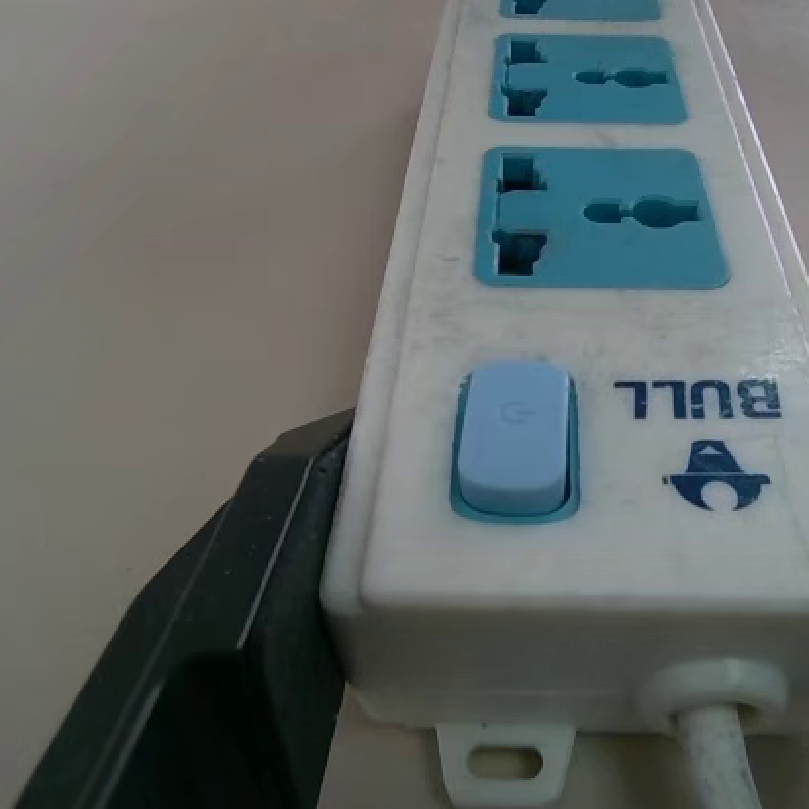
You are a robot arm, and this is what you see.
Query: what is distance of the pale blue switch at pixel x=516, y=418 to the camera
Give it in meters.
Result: 0.082 m
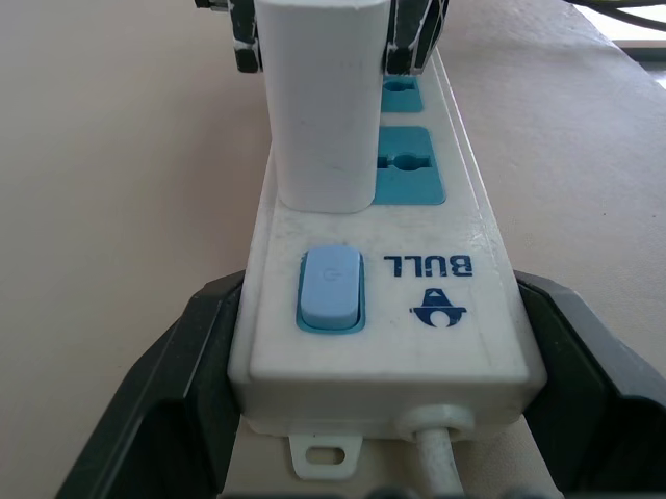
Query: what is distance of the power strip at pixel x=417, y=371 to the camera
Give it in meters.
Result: 0.070 m
